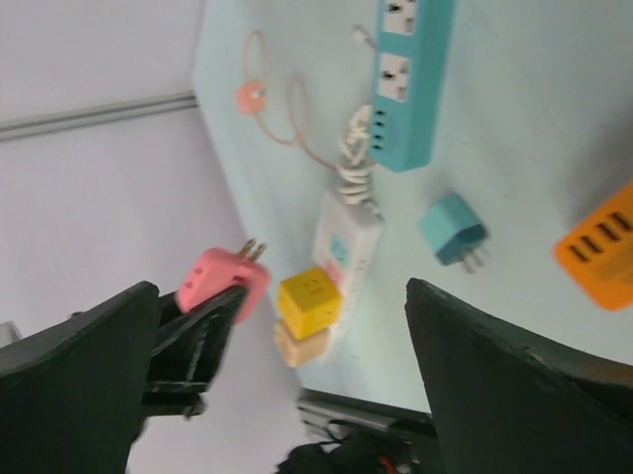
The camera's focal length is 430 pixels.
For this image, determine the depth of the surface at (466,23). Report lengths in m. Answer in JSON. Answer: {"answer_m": 0.310}
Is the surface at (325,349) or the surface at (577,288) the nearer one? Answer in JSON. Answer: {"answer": "surface at (577,288)"}
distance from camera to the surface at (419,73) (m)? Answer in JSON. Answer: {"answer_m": 0.328}
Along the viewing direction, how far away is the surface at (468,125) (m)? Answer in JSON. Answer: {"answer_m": 0.335}
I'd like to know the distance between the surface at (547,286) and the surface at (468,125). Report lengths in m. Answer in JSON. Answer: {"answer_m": 0.132}
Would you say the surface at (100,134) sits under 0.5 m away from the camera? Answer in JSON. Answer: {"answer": false}
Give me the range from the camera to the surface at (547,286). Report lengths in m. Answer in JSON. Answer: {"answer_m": 0.318}
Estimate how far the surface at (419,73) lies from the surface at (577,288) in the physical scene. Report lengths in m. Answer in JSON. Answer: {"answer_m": 0.189}
